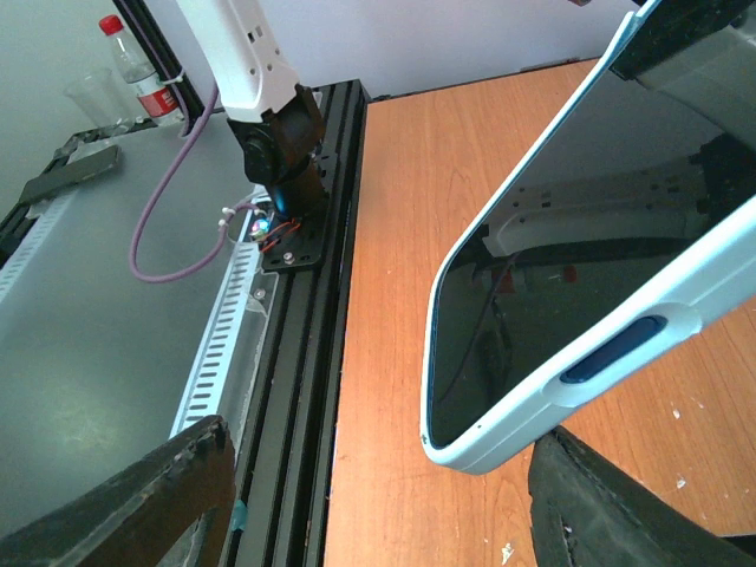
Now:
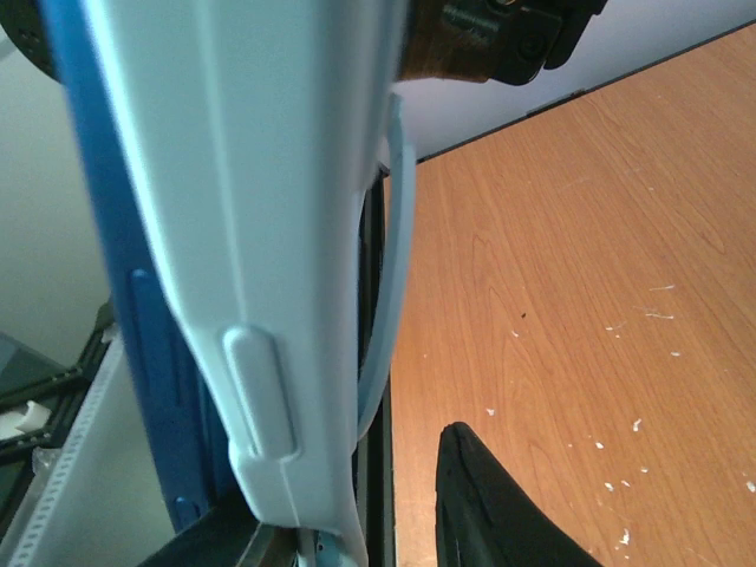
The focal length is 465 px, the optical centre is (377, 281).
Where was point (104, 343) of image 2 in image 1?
[29, 218]
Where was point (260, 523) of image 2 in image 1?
on the gripper
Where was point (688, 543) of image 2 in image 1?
[614, 456]
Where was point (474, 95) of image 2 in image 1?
[474, 39]
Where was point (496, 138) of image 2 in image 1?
[489, 86]
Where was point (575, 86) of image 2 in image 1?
[571, 54]
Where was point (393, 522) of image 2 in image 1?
[336, 420]
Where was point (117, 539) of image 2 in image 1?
[24, 412]
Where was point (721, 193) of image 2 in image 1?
hidden
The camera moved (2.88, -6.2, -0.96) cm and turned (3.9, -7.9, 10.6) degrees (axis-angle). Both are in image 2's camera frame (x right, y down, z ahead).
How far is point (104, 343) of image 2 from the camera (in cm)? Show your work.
Match in image 1: (29, 218)
Lens distortion: small
Without the rotation = (29, 218) rotated by (-3.9, 7.9, -10.6) degrees = (118, 307)
Shift in y = 307 − 343 = -36 px
Pixels from centre = 307 − 281 = 26 px
Depth = (focal length × move down − pixels from centre × move ahead) ÷ shift = (465 × (-6.2) − 26 × (-0.96)) ÷ (-36) = (-2883 − (-24.96)) ÷ (-36) = -2858.04 ÷ (-36) = 79.4 cm
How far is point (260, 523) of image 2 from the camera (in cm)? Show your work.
Match in image 1: it moves with the camera, so can't triangulate
Estimated depth ≈ 5.8 cm
